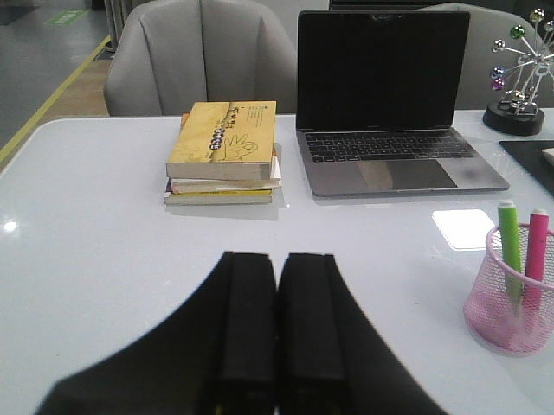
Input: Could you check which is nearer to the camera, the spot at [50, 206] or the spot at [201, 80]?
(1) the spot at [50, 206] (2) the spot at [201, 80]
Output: (1)
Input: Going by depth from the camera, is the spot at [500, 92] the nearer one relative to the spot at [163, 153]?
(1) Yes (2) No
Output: (2)
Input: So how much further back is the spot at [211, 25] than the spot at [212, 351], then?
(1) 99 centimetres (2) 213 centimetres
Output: (1)
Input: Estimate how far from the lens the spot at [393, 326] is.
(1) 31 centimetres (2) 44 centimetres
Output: (2)
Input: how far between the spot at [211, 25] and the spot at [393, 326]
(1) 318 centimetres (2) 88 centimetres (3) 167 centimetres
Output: (2)
